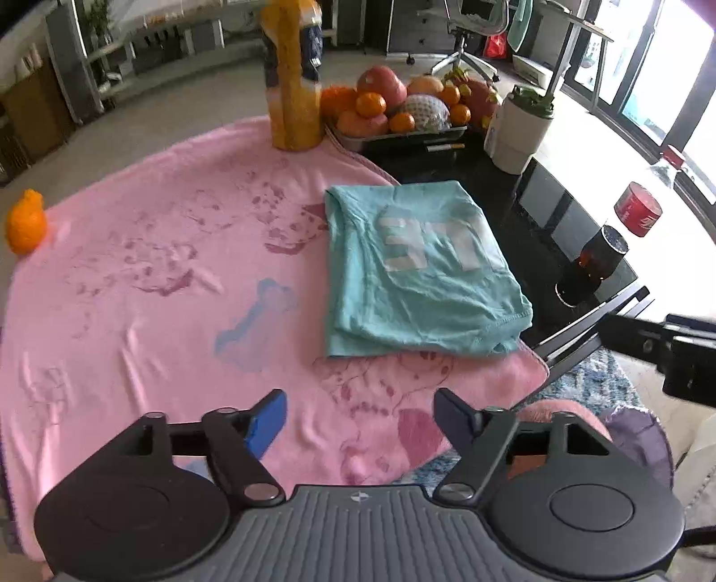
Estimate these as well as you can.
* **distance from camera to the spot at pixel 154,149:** 1151 millimeters.
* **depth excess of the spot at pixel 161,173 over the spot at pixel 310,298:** 106 millimeters.
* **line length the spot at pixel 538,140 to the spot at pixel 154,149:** 1492 millimeters.
